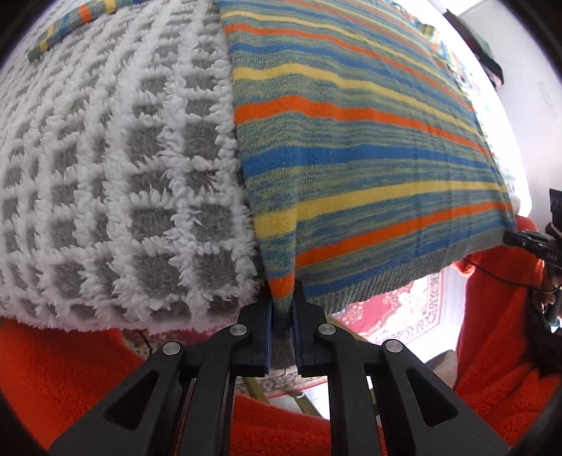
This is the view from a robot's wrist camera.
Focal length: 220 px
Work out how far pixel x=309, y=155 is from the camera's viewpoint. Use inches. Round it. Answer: around 4 inches
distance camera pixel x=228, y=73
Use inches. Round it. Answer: around 4 inches
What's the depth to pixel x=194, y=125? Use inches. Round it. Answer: around 3 inches
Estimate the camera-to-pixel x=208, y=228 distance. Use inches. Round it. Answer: around 3 inches
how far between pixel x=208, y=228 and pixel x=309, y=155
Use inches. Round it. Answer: around 2 inches
